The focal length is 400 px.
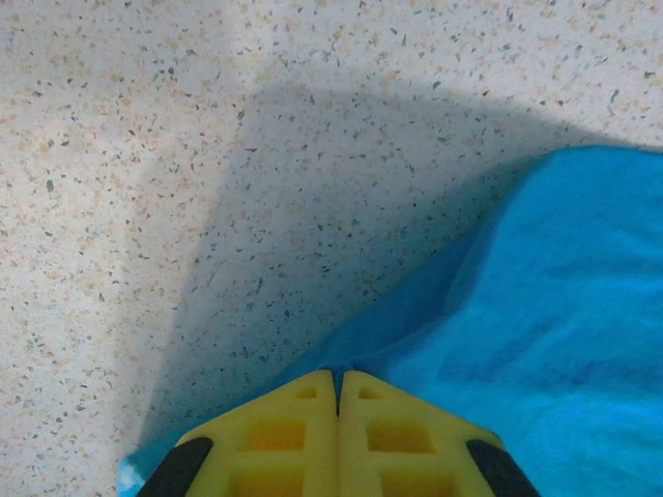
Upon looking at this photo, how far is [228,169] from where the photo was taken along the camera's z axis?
18.9cm

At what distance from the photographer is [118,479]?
202mm

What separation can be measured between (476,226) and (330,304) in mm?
80

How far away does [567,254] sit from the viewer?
190mm

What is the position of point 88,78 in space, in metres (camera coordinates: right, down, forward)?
(-0.111, -0.078, 0.183)

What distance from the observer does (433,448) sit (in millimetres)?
63

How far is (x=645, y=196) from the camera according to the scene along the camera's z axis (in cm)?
19.0

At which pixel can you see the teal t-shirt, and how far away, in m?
[560, 311], 0.191 m

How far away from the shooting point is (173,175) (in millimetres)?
188

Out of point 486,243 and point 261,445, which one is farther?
point 486,243

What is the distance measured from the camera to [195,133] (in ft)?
0.61

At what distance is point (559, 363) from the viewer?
191 mm

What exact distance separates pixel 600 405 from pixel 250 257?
0.18 metres

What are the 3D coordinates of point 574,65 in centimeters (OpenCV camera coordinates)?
(11.5, -8.6, 18.9)

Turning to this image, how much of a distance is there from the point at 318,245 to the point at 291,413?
0.13 meters

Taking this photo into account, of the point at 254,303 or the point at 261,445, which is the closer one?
the point at 261,445

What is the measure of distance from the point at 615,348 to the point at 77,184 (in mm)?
269
